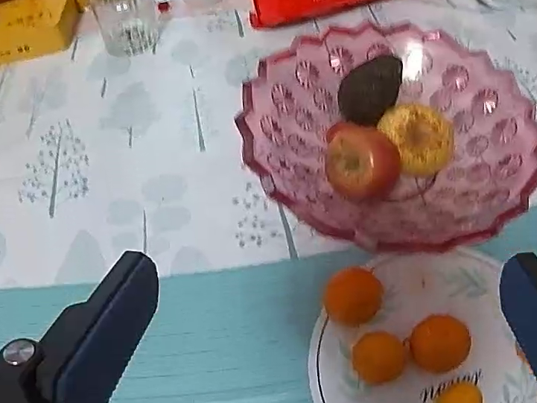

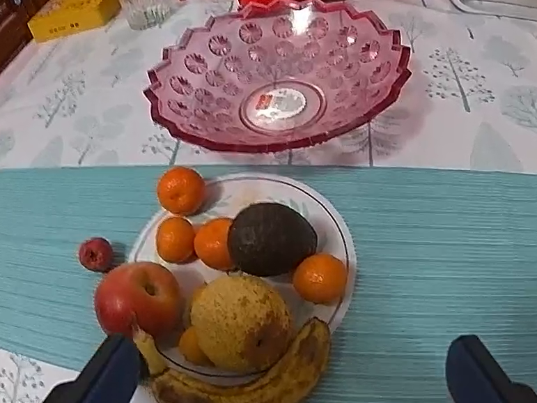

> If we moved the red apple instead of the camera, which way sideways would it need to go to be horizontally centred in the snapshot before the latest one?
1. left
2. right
1.
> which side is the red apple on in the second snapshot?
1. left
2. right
1.
